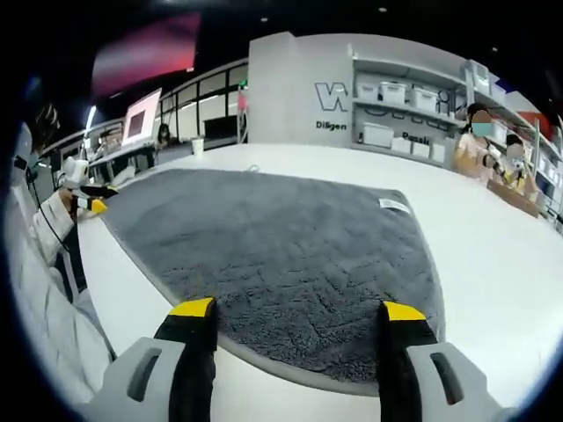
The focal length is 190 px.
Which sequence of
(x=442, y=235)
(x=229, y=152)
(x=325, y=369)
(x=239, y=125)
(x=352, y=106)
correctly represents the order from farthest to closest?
1. (x=239, y=125)
2. (x=352, y=106)
3. (x=229, y=152)
4. (x=442, y=235)
5. (x=325, y=369)

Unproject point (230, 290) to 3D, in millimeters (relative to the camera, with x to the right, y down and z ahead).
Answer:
(-46, 53, 126)

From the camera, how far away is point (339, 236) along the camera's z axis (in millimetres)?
192

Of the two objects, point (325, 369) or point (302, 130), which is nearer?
point (325, 369)

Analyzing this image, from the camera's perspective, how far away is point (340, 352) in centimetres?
8.3

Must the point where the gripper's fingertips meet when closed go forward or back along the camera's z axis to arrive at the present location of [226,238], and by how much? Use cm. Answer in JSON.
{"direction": "forward", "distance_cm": 6.1}

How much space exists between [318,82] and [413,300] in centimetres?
299.9

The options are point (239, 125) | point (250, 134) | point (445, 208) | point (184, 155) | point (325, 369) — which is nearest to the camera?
point (325, 369)

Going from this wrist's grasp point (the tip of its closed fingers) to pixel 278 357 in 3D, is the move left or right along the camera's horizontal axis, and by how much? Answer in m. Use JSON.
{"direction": "left", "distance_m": 0.018}

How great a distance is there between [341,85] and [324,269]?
2.888 metres

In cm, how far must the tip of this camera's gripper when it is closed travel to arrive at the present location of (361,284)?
4.3

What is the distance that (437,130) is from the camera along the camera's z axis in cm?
182.0

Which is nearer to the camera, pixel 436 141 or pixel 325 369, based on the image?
pixel 325 369

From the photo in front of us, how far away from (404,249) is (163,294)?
0.229 meters

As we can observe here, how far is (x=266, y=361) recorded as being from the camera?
80 mm

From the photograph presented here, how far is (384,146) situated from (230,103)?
10.649ft

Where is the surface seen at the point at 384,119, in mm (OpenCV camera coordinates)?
(1320, -1412, 2115)

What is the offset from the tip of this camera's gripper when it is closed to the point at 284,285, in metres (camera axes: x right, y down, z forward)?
(-0.016, -0.006, 0.005)

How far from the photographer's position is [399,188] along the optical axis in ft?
1.183

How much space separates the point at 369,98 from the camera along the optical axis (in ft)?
5.674

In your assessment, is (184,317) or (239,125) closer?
(184,317)

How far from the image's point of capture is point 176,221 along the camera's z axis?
222 mm

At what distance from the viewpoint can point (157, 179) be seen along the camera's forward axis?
1.425 ft

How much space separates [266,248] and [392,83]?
7.384ft

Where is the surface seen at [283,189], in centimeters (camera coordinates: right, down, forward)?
(-1.3, -5.1, 32.1)

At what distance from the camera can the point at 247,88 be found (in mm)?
2527

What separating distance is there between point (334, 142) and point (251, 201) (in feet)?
8.669
